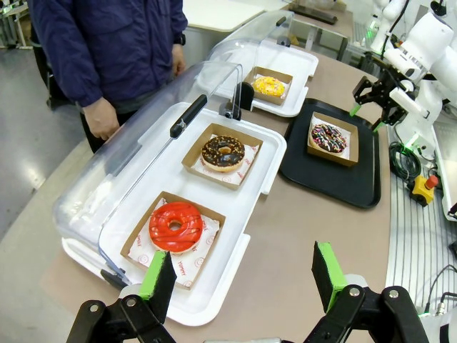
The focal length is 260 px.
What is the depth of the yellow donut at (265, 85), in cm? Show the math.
Physical size ≈ 9.2 cm
Edges: (253, 83), (284, 88)
Size in the image = √((284 - 253)² + (88 - 83)²) = 31 px
Depth = focal length · physical size / size in the image = 260 · 9.2 / 31 = 77.2 cm
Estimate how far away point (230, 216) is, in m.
0.481
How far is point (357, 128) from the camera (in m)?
0.695
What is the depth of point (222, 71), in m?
0.465
